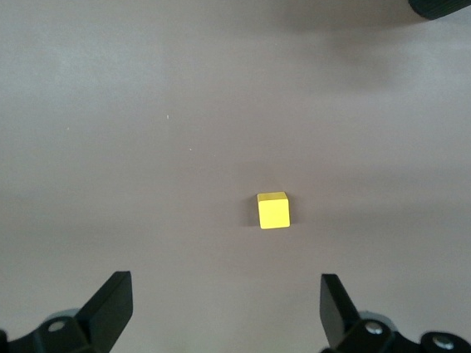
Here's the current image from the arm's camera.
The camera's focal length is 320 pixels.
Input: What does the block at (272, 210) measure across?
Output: about 5.1cm
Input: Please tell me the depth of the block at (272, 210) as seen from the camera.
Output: about 53.6cm
